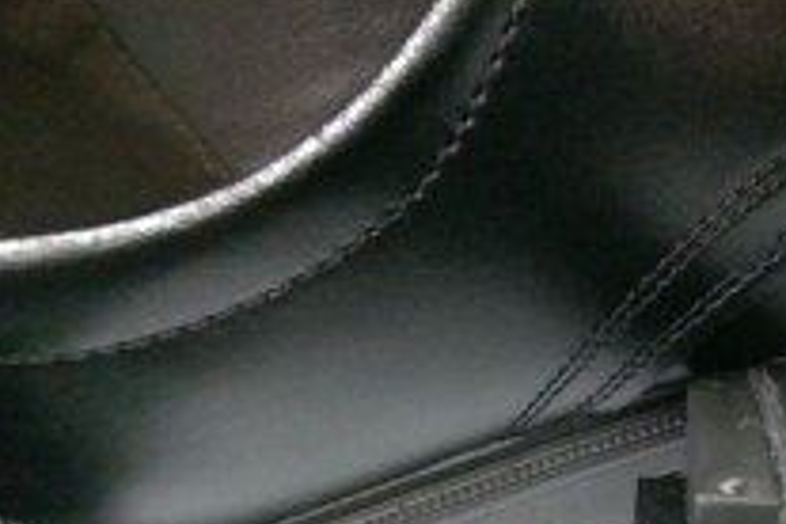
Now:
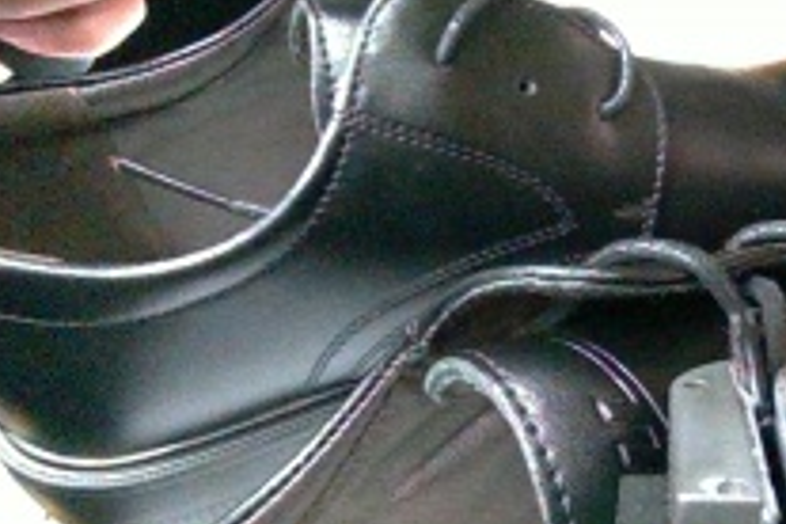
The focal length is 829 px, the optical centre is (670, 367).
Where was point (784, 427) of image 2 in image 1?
moved
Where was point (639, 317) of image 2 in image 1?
out of view
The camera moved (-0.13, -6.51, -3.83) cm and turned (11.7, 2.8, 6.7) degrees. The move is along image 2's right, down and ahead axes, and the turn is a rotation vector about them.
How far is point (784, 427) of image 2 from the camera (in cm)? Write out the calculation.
Match in image 1: it moved, so can't triangulate
Estimated depth ≈ 9.0 cm
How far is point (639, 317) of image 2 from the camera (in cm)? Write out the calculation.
Match in image 1: out of view, so can't triangulate
Estimated depth ≈ 13.1 cm
